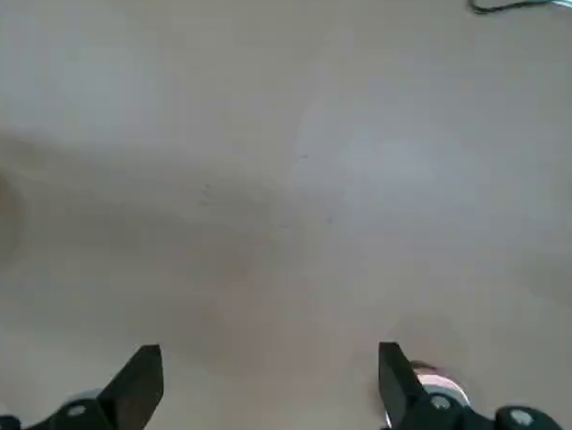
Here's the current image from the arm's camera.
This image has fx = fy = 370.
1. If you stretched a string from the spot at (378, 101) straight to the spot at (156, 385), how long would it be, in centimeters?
49 cm or so.
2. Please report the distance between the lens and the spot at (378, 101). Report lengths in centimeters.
Around 53 cm.
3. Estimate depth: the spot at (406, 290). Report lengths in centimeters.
56 cm, roughly.
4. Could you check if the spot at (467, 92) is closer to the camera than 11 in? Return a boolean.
false
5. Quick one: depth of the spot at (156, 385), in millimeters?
Roughly 136 mm.
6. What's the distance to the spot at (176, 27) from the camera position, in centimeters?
I'd estimate 55 cm.
